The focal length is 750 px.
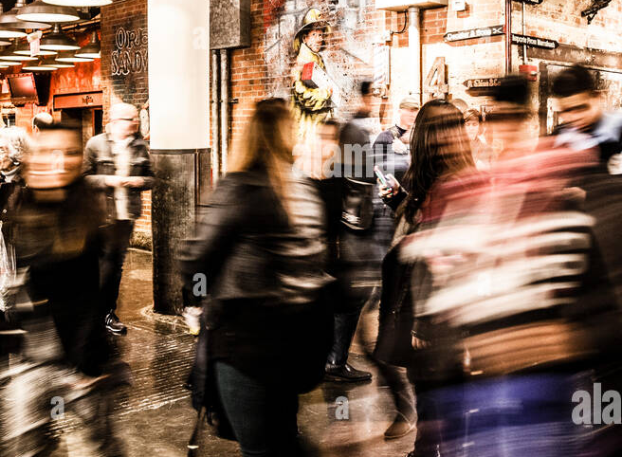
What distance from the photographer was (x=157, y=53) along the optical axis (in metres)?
6.89

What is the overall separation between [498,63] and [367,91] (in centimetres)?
286

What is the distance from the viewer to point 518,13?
7.51 meters

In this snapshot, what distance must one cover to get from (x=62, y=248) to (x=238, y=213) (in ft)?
2.76

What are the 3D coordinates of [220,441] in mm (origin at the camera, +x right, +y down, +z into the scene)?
(-504, 1195, 4286)

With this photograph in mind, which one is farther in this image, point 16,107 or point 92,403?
point 16,107

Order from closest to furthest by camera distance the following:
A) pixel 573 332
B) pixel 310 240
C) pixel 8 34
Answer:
1. pixel 573 332
2. pixel 310 240
3. pixel 8 34

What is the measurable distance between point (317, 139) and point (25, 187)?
4.96ft

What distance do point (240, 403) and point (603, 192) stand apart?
140 cm

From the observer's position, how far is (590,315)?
2282 mm

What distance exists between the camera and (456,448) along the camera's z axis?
359 cm

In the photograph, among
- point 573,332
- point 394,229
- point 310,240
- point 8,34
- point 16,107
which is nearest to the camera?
point 573,332

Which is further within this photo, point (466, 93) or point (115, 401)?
point (466, 93)

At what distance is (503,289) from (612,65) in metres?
7.48

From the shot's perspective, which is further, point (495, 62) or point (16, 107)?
point (16, 107)

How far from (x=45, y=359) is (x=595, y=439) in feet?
6.54

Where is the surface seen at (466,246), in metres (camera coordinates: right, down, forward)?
(0.53, 0.06, 2.56)

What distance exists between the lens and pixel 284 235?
2633mm

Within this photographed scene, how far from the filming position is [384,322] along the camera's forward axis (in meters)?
3.65

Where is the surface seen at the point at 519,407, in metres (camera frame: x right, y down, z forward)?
(0.65, 0.56, 2.34)

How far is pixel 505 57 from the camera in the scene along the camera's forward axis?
741 centimetres

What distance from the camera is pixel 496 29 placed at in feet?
24.2

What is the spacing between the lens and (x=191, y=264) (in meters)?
2.67
